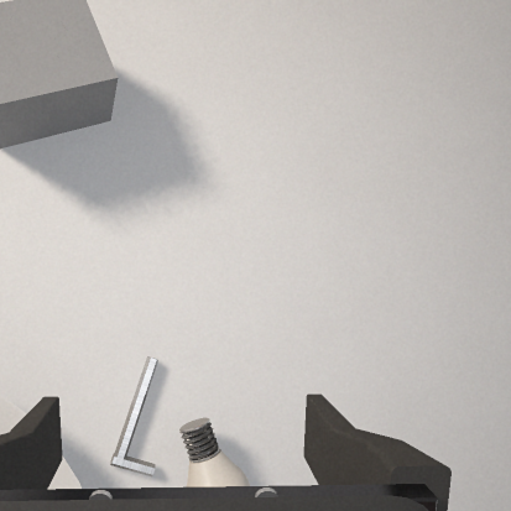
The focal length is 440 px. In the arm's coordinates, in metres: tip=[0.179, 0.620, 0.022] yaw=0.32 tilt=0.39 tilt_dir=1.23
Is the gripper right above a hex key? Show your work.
Hex key: pixel (131, 425)
Spot straight below the gripper: (142, 400)
Error right in the picture ≈ -0.005 m
Error up in the picture ≈ -0.012 m
Picture right, in the arm's axes = (cos(yaw), sin(yaw)) = (cos(0.32), sin(0.32)) = (0.949, 0.315)
Picture up, in the arm's axes = (-sin(yaw), cos(yaw)) = (-0.315, 0.949)
Move = error right · picture right + error up · picture up = -0.005 · (0.949, 0.315) + (-0.012) · (-0.315, 0.949) = (-0.001, -0.013) m
New position = tip + move = (0.179, 0.620) + (-0.001, -0.013) = (0.178, 0.607) m
Distance to move = √((-0.001)² + (-0.013)²) = 0.013 m
Lined up (within 0.02 m)? 0.013 < 0.02, so yes
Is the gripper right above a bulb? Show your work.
Bulb: pixel (208, 458)
Spot straight below the gripper: (142, 400)
Error right in the picture ≈ 0.030 m
Error up in the picture ≈ -0.027 m
Picture right, in the arm's axes = (cos(yaw), sin(yaw)) = (cos(0.32), sin(0.32)) = (0.949, 0.315)
Picture up, in the arm's axes = (-sin(yaw), cos(yaw)) = (-0.315, 0.949)
Move = error right · picture right + error up · picture up = 0.030 · (0.949, 0.315) + (-0.027) · (-0.315, 0.949) = (0.037, -0.016) m
New position = tip + move = (0.179, 0.620) + (0.037, -0.016) = (0.216, 0.604) m
Distance to move = √(0.037² + (-0.016)²) = 0.040 m
Lined up (within 0.02 m)? 0.040 ≥ 0.02, so no
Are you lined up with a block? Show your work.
Block: pixel (36, 67)
Spot straight below the gripper: (142, 400)
Error right in the picture ≈ -0.054 m
Error up in the picture ≈ 0.155 m
Picture right, in the arm's axes = (cos(yaw), sin(yaw)) = (cos(0.32), sin(0.32)) = (0.949, 0.315)
Picture up, in the arm's axes = (-sin(yaw), cos(yaw)) = (-0.315, 0.949)
Move = error right · picture right + error up · picture up = -0.054 · (0.949, 0.315) + 0.155 · (-0.315, 0.949) = (-0.100, 0.130) m
New position = tip + move = (0.179, 0.620) + (-0.100, 0.130) = (0.079, 0.750) m
Distance to move = √((-0.100)² + 0.130²) = 0.164 m
Lined up (within 0.02 m)? 0.164 ≥ 0.02, so no
